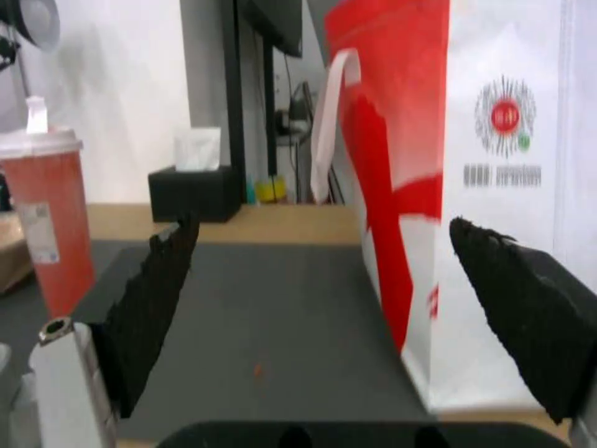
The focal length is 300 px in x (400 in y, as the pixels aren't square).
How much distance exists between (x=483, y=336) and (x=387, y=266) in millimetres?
89

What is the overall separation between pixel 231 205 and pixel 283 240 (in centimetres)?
21.6

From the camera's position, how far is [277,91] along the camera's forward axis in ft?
8.095

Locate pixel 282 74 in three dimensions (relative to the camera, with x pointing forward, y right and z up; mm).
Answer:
(2596, -150, 965)

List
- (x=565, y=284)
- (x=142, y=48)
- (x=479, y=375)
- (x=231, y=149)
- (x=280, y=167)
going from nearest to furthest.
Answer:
(x=565, y=284)
(x=479, y=375)
(x=142, y=48)
(x=231, y=149)
(x=280, y=167)

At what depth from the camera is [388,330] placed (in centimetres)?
36.9

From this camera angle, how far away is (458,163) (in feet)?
0.735

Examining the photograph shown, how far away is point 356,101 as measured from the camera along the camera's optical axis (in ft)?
0.951

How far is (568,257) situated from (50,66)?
4.073ft

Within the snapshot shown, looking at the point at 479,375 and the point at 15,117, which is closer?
the point at 479,375

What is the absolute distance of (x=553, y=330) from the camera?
77mm

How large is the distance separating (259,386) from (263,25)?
2.968 feet

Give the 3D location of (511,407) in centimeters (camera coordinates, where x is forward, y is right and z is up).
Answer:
(24.7, 17.6, -11.5)

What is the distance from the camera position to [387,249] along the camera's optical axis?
0.927ft

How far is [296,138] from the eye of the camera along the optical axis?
6.768 ft

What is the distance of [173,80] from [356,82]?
74.3 centimetres

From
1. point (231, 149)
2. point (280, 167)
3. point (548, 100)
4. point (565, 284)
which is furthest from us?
point (280, 167)

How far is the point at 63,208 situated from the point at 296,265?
0.343 metres

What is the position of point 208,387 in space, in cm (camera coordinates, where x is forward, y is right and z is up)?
(31.2, -9.5, -12.9)

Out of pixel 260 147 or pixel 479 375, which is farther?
pixel 260 147

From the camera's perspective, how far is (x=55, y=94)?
92.9cm

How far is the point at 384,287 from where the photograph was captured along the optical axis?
30.0cm

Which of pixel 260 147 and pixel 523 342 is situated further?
pixel 260 147
